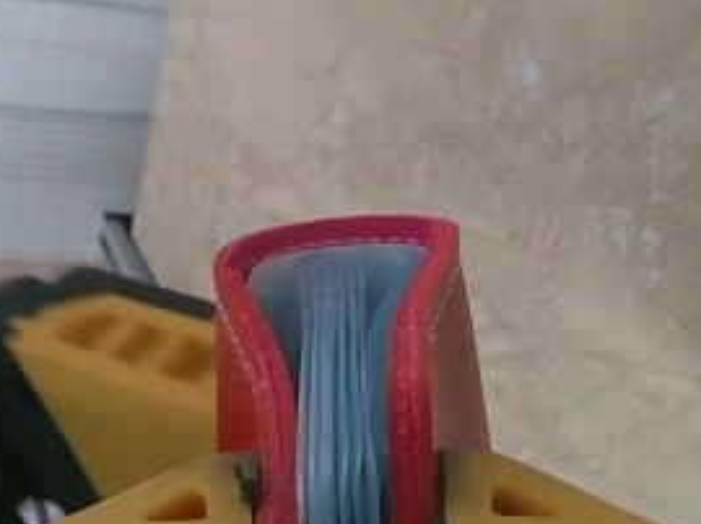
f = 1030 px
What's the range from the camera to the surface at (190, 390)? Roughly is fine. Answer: 173 millimetres
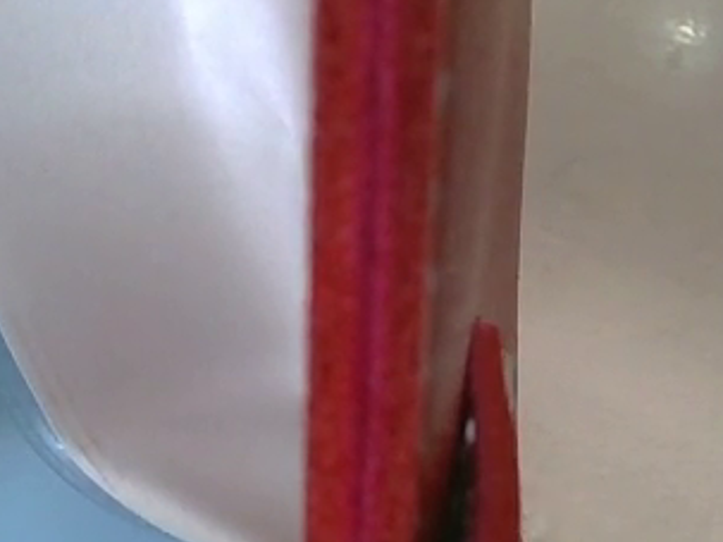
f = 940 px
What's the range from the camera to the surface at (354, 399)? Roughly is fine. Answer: 63 millimetres
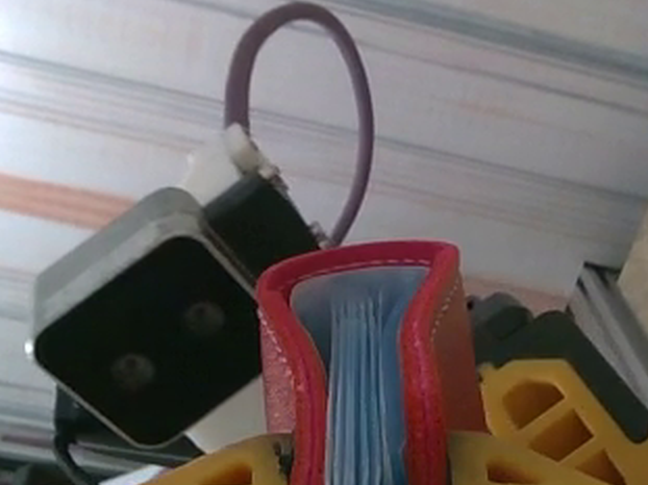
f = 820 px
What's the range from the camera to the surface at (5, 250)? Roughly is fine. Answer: 718 millimetres
